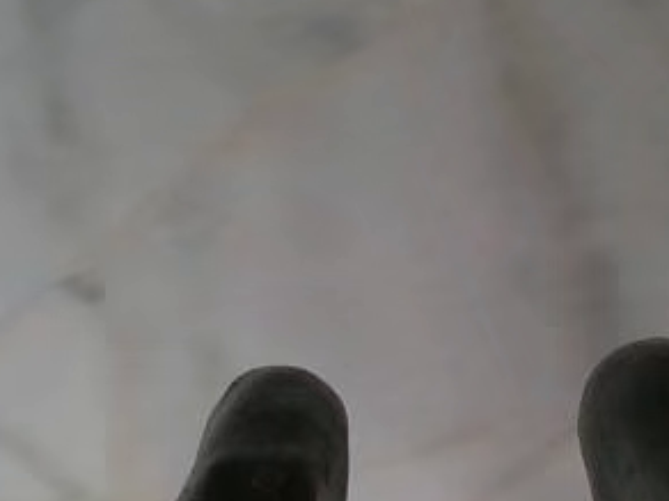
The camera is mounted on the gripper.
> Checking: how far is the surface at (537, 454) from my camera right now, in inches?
23.5
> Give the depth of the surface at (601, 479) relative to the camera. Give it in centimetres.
9.5
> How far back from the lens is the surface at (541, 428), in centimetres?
60.0
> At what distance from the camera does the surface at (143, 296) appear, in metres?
0.658
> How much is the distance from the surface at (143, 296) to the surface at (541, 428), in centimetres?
28.7
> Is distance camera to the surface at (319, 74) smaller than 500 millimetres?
no
